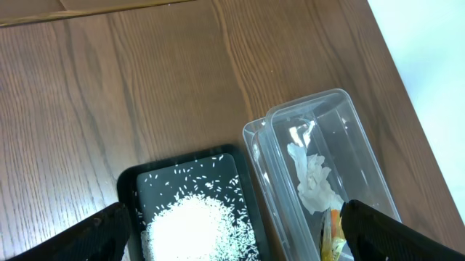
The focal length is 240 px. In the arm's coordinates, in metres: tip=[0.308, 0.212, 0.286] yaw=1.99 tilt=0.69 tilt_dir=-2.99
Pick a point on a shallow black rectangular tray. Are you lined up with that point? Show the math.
Shallow black rectangular tray: at (126, 185)
Spot straight below the gripper: (194, 189)
Offset right in the image ≈ -0.102 m
Offset up in the image ≈ 0.005 m
Image right, in the arm's axes = (cos(yaw), sin(yaw)) = (cos(1.99), sin(1.99)) = (-0.407, 0.913)
Image up, in the arm's axes = (-sin(yaw), cos(yaw)) = (-0.913, -0.407)
Move = offset right × image right + offset up × image up = -0.102 × (-0.407, 0.913) + 0.005 × (-0.913, -0.407) = (0.037, -0.095) m
Goal = tip + move = (0.308, 0.212) + (0.037, -0.095) = (0.345, 0.117) m
Length of the move = √(0.037² + (-0.095)²) = 0.102 m
Lined up (within 0.02 m)? 0.102 ≥ 0.02, so no
